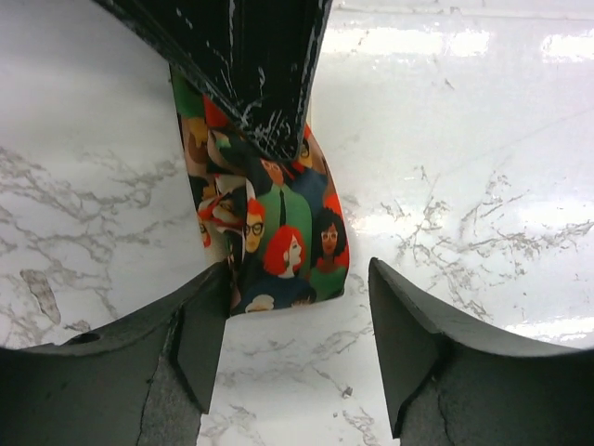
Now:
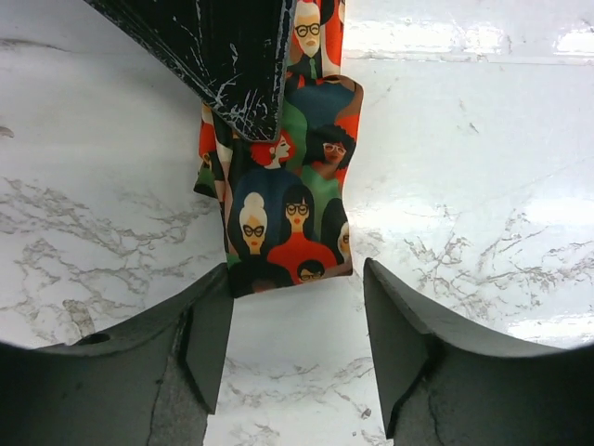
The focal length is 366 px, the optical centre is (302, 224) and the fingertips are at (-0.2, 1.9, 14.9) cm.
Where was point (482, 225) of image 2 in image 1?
[461, 188]
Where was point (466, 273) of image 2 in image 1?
[447, 240]
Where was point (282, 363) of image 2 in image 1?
[257, 338]
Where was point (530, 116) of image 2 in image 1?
[507, 73]
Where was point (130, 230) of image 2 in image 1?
[91, 194]
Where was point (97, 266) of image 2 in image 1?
[57, 232]
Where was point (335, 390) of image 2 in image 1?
[313, 367]
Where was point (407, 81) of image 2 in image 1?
[379, 35]
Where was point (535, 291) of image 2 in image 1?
[518, 259]
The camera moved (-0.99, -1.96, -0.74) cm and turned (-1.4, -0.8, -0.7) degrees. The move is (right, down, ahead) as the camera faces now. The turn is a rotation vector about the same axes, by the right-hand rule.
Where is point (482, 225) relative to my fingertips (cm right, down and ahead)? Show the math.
In image 1: (461, 188)
Lens distortion: small
With the camera's turn undone = (461, 188) rotated by (1.4, 0.8, 0.7) degrees = (468, 181)
Disparity in y = 181 - 225 = -44 px
Pixels from centre = 181 - 224 = -43 px
Depth = (focal length × move down - pixels from centre × move ahead) / disparity = (366 × (-1.96) - (-43) × (-0.74)) / (-44) = (-717.36 - 31.82) / (-44) = -749.18 / (-44) = 17.0 cm
Right of the camera = (x - centre x) × depth / focal length = (482 - 302) × 17.0 / 366 = 8.4 cm
Down from the camera = (y - centre y) × depth / focal length = (225 - 224) × 17.0 / 366 = 0.0 cm
From the fingertips = (right, down, depth) - fingertips = (8.4, 0.0, 17.0) - (-0.2, 1.9, 14.9) = (8.6, -1.9, 2.1) cm
Is that point where the fingertips would close? no
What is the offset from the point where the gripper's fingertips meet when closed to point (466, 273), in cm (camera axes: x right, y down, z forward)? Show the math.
In image 1: (447, 240)
Lens distortion: small
With the camera's turn undone = (447, 240) rotated by (1.4, 0.8, 0.7) degrees = (453, 233)
Disparity in y = 233 - 273 = -40 px
Pixels from centre = 233 - 224 = 9 px
Depth = (focal length × move down - pixels from centre × move ahead) / disparity = (366 × (-1.96) - 9 × (-0.74)) / (-40) = (-717.36 - (-6.66)) / (-40) = -710.7 / (-40) = 17.8 cm
Right of the camera = (x - centre x) × depth / focal length = (466 - 302) × 17.8 / 366 = 8.0 cm
Down from the camera = (y - centre y) × depth / focal length = (273 - 224) × 17.8 / 366 = 2.4 cm
From the fingertips = (right, down, depth) - fingertips = (8.0, 2.4, 17.8) - (-0.2, 1.9, 14.9) = (8.2, 0.5, 2.9) cm
Is that point where the fingertips would close? no
